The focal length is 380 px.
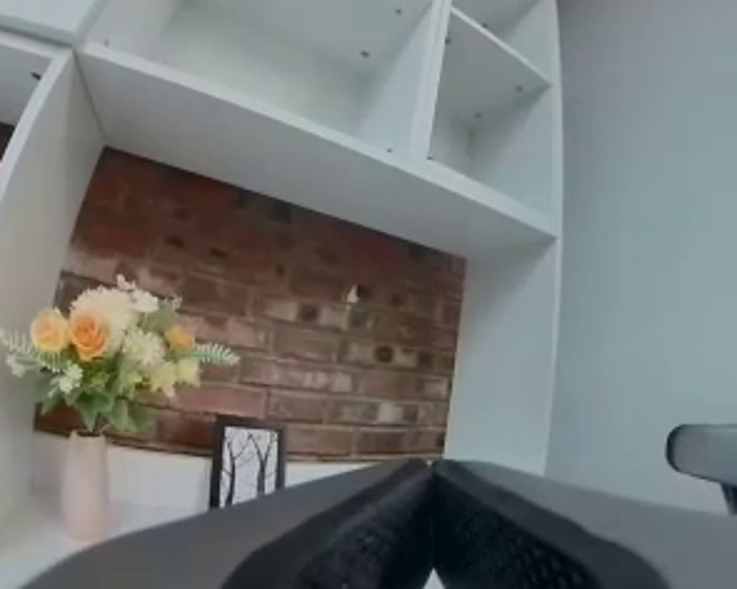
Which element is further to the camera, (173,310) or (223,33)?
(223,33)

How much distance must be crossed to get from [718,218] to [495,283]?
47.9 centimetres

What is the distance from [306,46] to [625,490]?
1.060 meters

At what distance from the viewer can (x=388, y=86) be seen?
1.794 ft

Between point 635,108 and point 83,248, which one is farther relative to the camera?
point 635,108

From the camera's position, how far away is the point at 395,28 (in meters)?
0.551

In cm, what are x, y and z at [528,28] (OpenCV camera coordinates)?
(34.8, -60.9, 68.8)

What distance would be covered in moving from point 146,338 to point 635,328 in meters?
0.820

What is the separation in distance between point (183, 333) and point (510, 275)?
0.526m

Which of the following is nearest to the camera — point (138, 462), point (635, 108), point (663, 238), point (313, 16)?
point (138, 462)

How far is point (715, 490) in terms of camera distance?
45.1 centimetres

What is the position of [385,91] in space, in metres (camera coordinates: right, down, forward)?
(0.021, -0.325, 0.553)

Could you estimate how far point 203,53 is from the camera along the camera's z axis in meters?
0.547

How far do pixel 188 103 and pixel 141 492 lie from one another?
1.660 feet

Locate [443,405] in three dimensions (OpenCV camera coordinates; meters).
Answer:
(0.163, 0.252, 0.818)

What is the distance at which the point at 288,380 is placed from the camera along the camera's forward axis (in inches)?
26.52

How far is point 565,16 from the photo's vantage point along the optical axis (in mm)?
990

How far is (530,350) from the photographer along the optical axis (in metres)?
0.572

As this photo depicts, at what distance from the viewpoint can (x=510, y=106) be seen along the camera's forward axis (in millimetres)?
684

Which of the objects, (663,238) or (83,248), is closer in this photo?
(83,248)

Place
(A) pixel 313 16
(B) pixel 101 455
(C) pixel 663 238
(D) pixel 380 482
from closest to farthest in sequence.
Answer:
(D) pixel 380 482 < (B) pixel 101 455 < (A) pixel 313 16 < (C) pixel 663 238

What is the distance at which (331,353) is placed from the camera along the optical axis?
0.712 m

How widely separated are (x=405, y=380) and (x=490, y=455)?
0.241 meters
